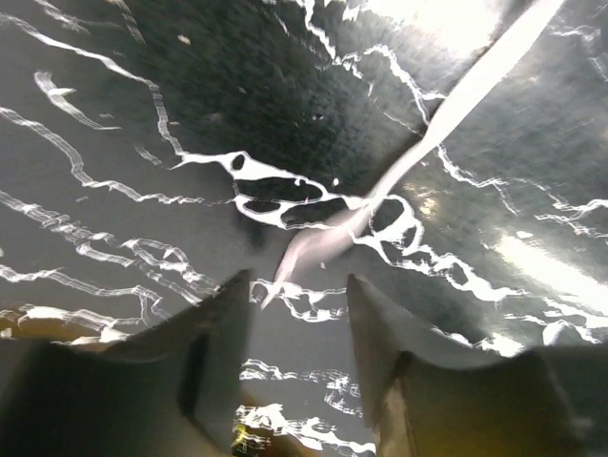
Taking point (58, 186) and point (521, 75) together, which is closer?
point (521, 75)

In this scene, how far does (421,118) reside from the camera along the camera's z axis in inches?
5.16

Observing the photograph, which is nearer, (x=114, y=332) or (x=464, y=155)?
(x=464, y=155)

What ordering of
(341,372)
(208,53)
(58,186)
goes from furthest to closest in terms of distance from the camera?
(341,372) → (58,186) → (208,53)

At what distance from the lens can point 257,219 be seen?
0.152 metres

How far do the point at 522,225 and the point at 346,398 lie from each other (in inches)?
5.18

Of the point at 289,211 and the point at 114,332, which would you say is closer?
the point at 289,211

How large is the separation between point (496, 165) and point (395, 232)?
4.5 cm

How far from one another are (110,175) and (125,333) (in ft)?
0.282

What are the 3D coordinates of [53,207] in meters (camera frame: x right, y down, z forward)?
(-0.101, -0.008, 0.149)

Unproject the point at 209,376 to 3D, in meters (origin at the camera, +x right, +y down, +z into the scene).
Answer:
(-0.022, 0.034, 0.084)

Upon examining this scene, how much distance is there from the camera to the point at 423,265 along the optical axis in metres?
0.163

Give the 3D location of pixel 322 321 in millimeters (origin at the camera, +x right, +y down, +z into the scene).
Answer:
(9, 45, 180)

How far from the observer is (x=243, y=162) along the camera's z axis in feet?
0.458

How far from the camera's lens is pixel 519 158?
138 millimetres

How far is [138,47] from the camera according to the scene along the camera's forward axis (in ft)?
0.393

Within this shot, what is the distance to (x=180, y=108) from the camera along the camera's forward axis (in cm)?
13.0

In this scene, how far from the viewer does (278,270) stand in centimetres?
16.5

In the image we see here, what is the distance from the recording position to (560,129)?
13.3cm

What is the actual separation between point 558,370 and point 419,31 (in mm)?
114

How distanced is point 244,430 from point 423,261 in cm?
15.6

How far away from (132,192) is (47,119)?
37 millimetres

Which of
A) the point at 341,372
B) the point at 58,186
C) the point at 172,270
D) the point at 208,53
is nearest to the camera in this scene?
the point at 208,53
